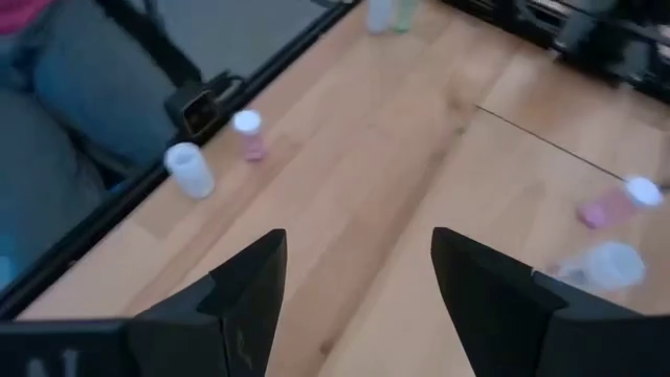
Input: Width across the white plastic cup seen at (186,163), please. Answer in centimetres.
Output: About 3.4 cm.
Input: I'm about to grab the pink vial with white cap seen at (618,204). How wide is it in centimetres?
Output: About 2.9 cm.
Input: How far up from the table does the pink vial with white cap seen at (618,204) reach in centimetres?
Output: About 10.7 cm.
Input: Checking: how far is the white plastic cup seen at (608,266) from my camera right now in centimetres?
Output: About 24.6 cm.
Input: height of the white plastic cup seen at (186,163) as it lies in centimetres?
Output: About 6.3 cm.
